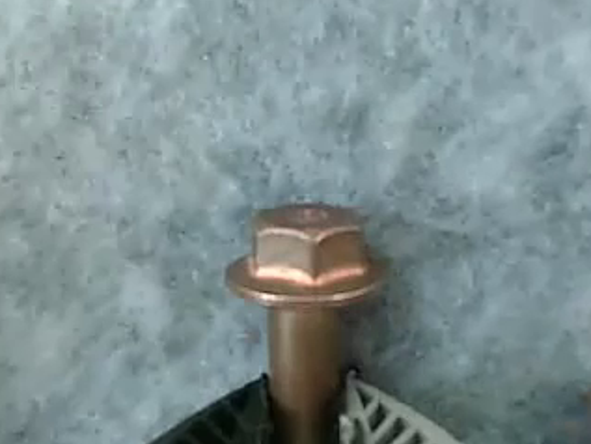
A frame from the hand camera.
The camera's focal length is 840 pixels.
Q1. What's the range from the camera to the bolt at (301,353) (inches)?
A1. 4.2 in

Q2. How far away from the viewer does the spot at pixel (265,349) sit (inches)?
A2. 4.8 in

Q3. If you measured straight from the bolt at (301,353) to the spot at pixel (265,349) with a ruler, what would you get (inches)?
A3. 0.6 in

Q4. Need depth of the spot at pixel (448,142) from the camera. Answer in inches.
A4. 4.4 in

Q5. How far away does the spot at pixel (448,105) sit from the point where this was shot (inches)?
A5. 4.4 in

